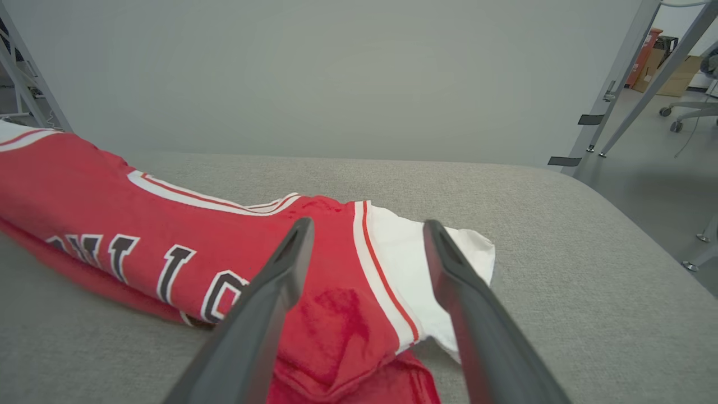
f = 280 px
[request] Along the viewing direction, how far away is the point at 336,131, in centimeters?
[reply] The point at 336,131 sits about 57.9 centimeters away.
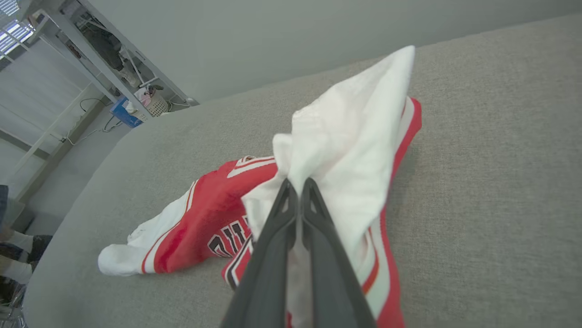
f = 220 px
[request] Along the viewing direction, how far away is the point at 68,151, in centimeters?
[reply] The point at 68,151 sits about 232.3 centimeters away.
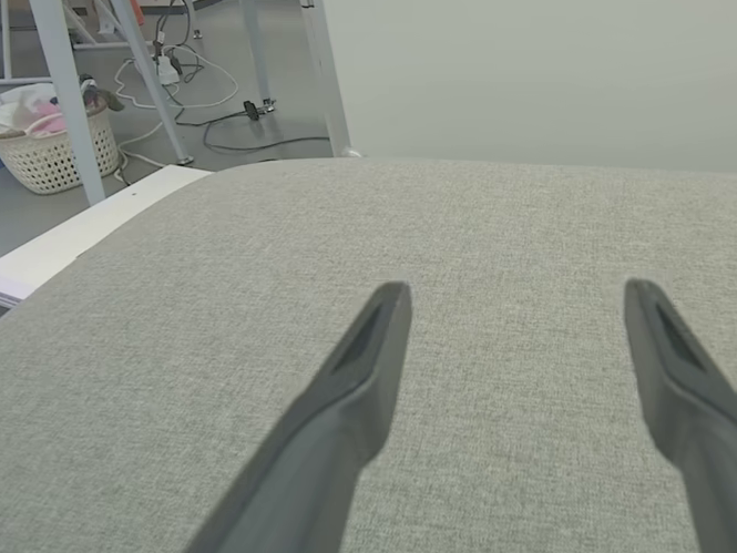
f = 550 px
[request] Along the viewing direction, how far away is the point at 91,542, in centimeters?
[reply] The point at 91,542 sits about 21.3 centimeters away.
